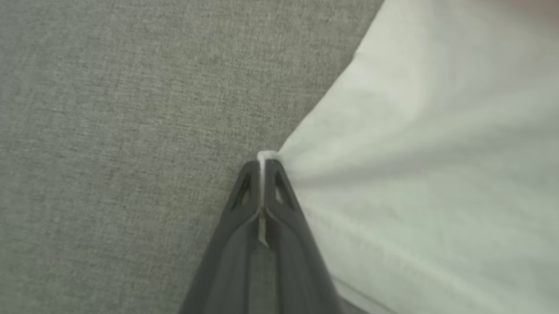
Please estimate how far the white garment at <458, 157> lies from pixel <164, 24>.
1) 26.1 centimeters 2) 7.6 centimeters 3) 17.3 centimeters 4) 11.4 centimeters
4
Tell me how far into the scene the white garment at <458, 157> sits, measured from the camera.
1) 13.2 centimeters 2) 6.6 centimeters 3) 9.3 centimeters
3
Could you tell me how far apart pixel <254, 85> and pixel <81, 260> really are?
1) 22.4 centimeters 2) 13.7 centimeters 3) 8.4 centimeters 4) 36.7 centimeters
3
Find the distance between pixel <164, 24> and the camera.
1) 16.4 centimeters 2) 10.3 centimeters
2
what depth is pixel <455, 16> at
1) 10.0 centimeters 2) 18.8 centimeters
1
Can you estimate how far pixel <35, 207> is from pixel <455, 16>?
1) 4.5 centimeters 2) 7.0 centimeters 3) 16.4 centimeters 4) 10.7 centimeters
3
How far off is pixel <35, 207> from whoever took this picture?
1) 4.2 centimeters 2) 1.9 centimeters 3) 9.0 centimeters 4) 19.5 centimeters
3
